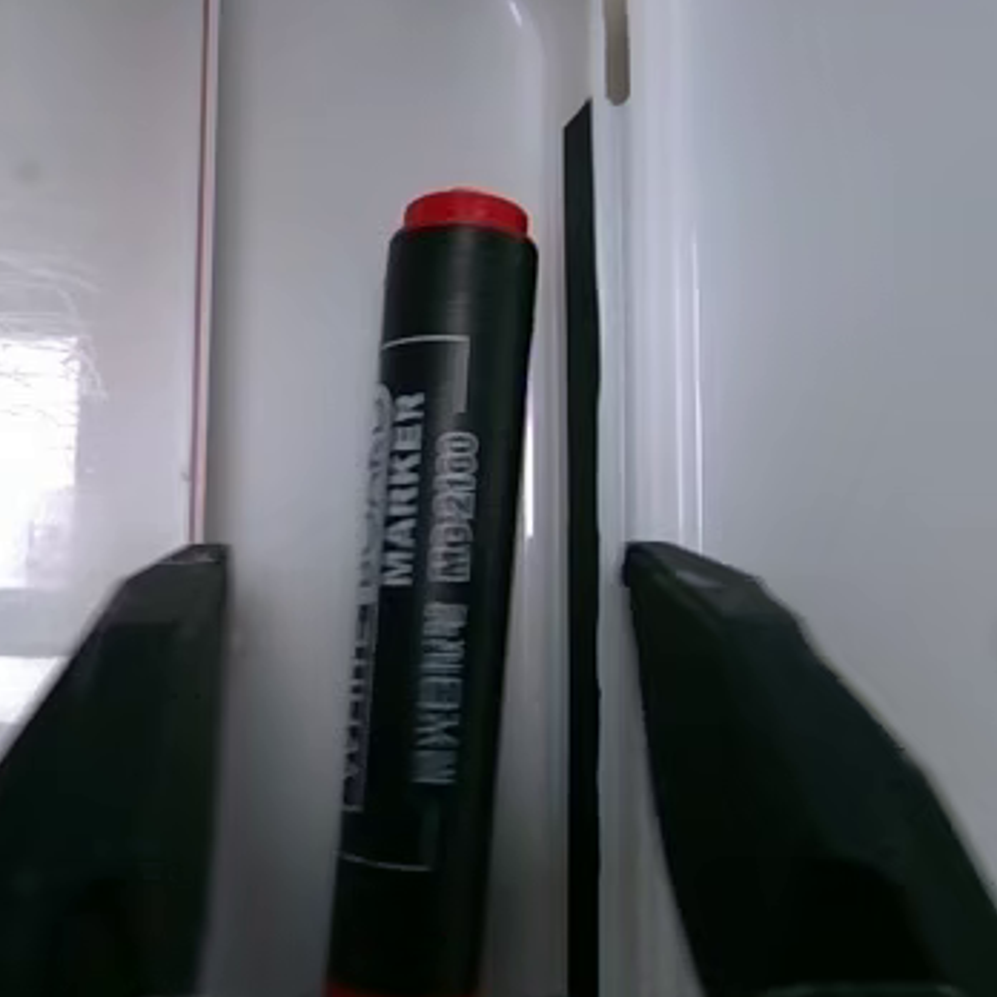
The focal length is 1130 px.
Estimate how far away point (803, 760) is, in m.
0.085
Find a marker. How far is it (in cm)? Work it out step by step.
Position in the image: (459, 262)
Endpoints: (358, 618), (506, 630)
Span in the image = √((506 - 358)² + (630 - 618)²) = 148 px
True span ≈ 1.7 cm
Distance = focal length · true span / span in the image = 1130 · 1.7 / 148 = 13.0 cm
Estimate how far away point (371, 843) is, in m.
0.127
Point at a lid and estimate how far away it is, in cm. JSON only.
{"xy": [949, 138], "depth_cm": 11.3}
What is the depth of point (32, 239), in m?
0.137
